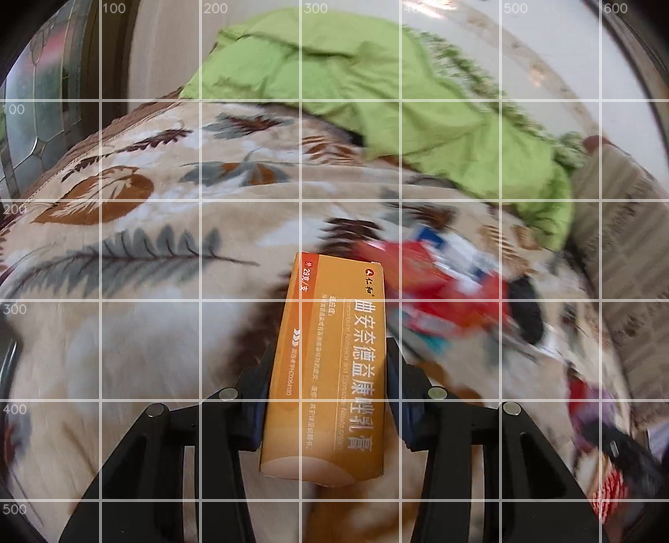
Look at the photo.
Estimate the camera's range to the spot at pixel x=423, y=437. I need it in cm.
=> 6.3
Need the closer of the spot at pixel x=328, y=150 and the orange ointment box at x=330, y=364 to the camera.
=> orange ointment box at x=330, y=364
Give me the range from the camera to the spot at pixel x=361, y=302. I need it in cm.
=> 11.7
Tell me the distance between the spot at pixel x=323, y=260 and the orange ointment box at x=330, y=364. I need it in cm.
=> 5.5
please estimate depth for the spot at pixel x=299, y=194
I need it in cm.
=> 26.5
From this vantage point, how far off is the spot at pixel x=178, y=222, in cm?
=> 19.2
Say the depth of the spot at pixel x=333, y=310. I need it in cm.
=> 11.1
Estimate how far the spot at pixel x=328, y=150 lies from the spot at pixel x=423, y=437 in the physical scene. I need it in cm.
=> 42.6
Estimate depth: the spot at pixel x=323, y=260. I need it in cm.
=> 12.9
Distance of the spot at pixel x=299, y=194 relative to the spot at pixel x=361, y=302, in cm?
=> 18.6
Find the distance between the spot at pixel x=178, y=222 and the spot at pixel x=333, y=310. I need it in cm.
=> 16.9
